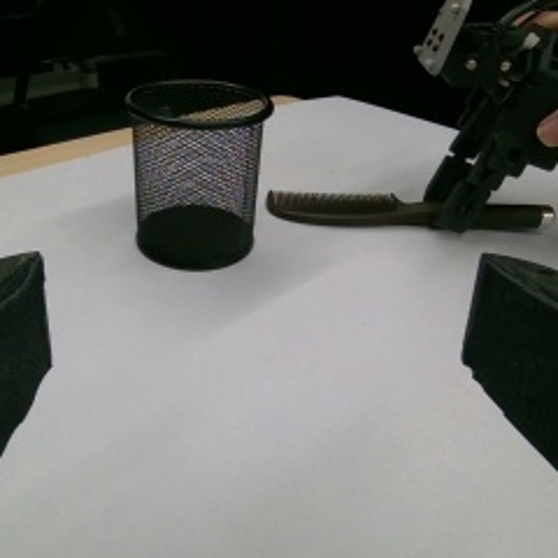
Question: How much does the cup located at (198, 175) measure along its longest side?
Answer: About 12.7 cm

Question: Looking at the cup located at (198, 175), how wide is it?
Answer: About 7.5 cm

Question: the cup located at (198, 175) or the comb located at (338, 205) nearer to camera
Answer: The cup

